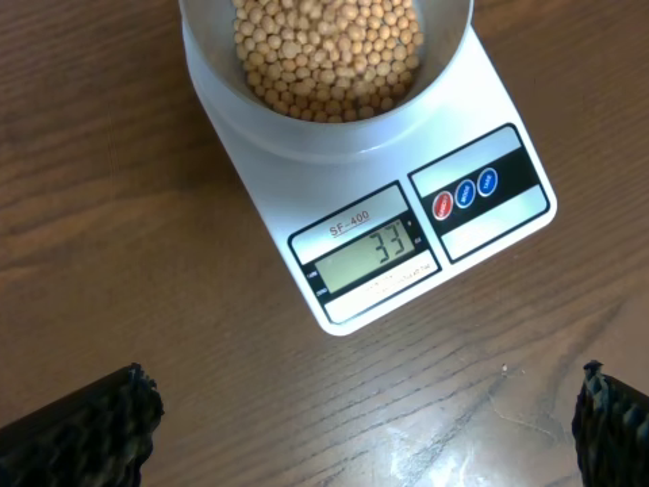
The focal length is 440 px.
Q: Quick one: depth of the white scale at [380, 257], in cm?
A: That's 23.6 centimeters.
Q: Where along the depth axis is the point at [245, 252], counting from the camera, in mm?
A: The camera is 255 millimeters from the point at [245, 252].
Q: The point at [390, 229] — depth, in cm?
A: Close to 23.6 centimeters.
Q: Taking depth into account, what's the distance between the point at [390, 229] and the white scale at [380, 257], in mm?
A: ~16 millimeters
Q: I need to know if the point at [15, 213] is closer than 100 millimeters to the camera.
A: no
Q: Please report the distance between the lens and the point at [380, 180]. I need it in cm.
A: I'd estimate 23.4 centimeters.
